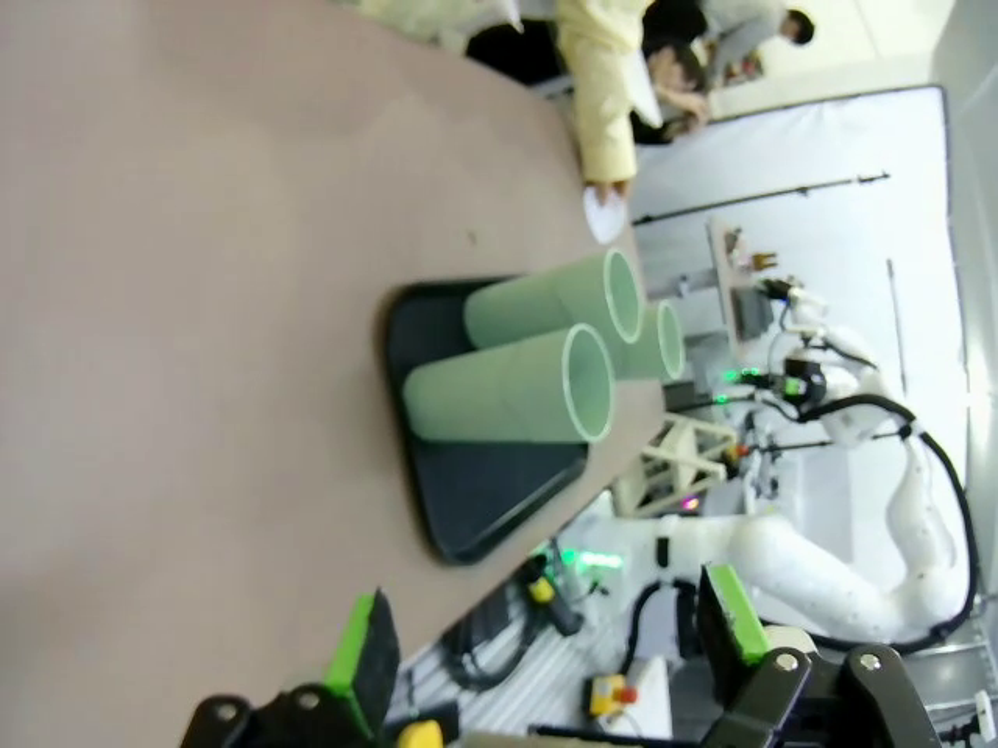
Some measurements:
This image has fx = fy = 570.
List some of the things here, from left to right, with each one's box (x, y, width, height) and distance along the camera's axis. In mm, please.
1. black tray: [384, 279, 204, 285]; 539 mm
2. light green cup: [402, 324, 212, 119]; 383 mm
3. light green cup: [465, 249, 179, 116]; 470 mm
4. light green cup: [616, 301, 70, 81]; 591 mm

